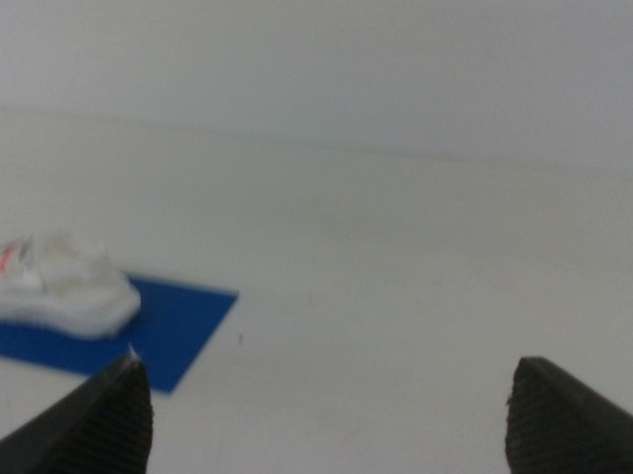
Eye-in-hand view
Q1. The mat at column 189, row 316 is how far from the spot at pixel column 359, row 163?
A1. ~28 cm

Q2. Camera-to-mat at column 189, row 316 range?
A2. ~39 cm

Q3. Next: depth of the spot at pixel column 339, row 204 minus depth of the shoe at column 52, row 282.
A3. ~17 cm

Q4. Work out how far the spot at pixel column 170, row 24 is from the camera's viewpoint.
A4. ~64 cm

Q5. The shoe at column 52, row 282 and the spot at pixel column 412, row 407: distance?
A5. ~23 cm

